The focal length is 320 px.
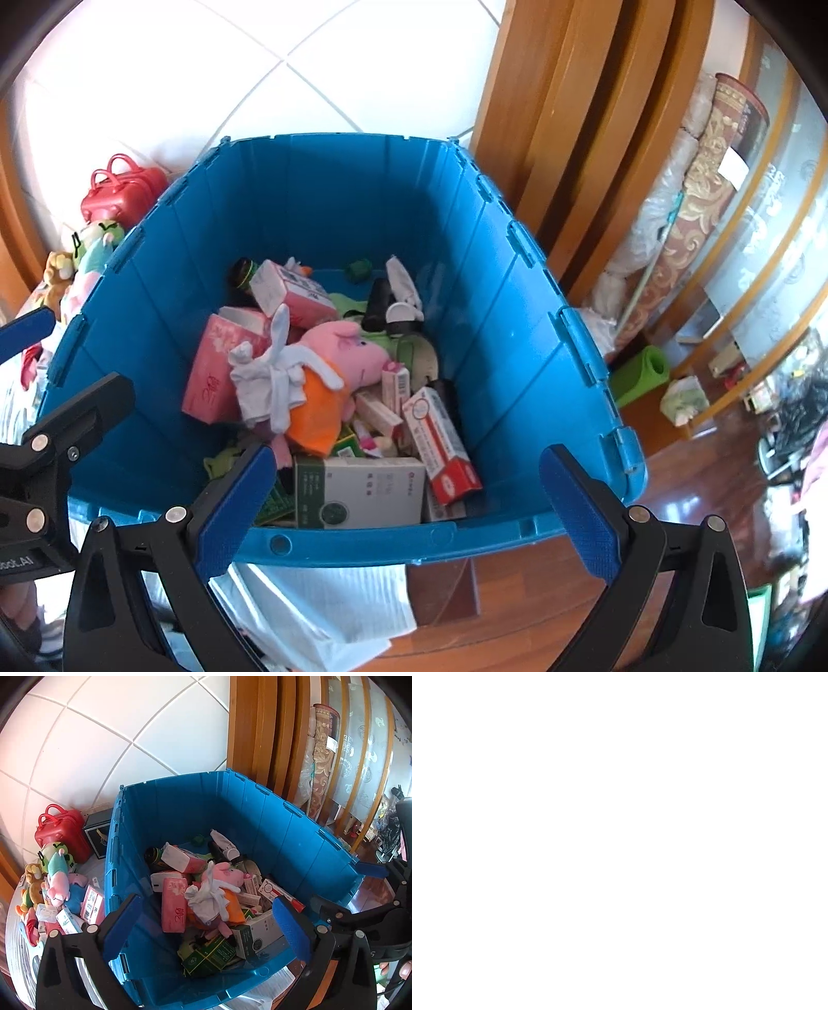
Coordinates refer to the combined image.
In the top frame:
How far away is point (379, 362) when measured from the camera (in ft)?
1.29

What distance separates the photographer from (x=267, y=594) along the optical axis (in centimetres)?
28.4

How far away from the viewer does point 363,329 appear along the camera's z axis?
0.50m

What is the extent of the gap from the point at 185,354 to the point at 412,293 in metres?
0.38

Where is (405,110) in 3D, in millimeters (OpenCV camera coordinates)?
(-4, -546, 567)

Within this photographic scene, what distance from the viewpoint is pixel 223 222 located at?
39.8 cm

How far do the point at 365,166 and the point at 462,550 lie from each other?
55.3cm

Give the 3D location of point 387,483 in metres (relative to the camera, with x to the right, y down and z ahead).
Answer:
(-0.021, 0.134, 0.308)

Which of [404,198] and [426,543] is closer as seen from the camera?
[426,543]

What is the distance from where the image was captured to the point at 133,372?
0.697 feet

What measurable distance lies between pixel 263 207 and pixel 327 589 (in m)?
0.62

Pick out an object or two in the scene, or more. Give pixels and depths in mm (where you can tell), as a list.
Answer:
- wood floor [698, 464]
- green roll [641, 374]: 911 mm
- rolled patterned rug [709, 196]

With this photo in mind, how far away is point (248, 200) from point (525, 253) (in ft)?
1.59

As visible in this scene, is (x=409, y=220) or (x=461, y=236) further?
(x=409, y=220)

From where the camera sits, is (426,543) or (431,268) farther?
(431,268)

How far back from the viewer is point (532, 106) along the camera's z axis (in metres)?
0.47

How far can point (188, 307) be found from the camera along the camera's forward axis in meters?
0.32

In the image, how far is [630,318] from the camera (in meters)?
0.90
